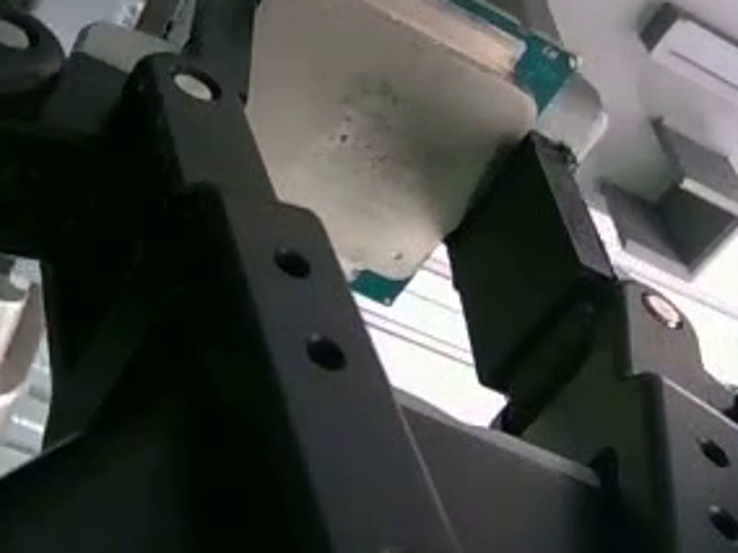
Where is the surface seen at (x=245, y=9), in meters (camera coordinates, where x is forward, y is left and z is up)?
(0.130, 0.016, 0.035)

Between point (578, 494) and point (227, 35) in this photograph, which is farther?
point (227, 35)

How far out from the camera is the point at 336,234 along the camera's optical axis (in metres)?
0.156

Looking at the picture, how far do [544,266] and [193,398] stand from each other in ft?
0.216

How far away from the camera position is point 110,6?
193mm

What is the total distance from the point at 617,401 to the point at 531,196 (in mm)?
43

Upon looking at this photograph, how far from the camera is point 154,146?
0.097 metres

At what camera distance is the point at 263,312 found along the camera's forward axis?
79 millimetres

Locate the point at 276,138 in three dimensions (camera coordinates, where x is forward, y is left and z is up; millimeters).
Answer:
(145, 13, 20)

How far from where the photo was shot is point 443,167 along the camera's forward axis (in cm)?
14.9

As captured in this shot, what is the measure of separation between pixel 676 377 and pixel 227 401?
5.5 centimetres

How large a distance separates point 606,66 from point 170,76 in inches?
11.87

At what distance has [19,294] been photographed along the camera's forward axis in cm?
25.7

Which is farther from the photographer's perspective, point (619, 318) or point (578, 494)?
point (619, 318)

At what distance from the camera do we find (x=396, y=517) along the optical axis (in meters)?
0.069

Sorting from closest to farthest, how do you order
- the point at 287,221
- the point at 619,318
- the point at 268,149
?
1. the point at 287,221
2. the point at 619,318
3. the point at 268,149

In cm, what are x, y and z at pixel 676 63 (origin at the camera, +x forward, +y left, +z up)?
(36.9, -11.0, 7.7)

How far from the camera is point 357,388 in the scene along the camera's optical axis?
0.078 m

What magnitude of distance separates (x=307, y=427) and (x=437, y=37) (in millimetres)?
79

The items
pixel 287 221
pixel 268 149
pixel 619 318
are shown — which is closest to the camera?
pixel 287 221

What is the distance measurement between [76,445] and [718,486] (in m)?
0.055

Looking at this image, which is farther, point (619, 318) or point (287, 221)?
point (619, 318)

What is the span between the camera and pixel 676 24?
360 millimetres
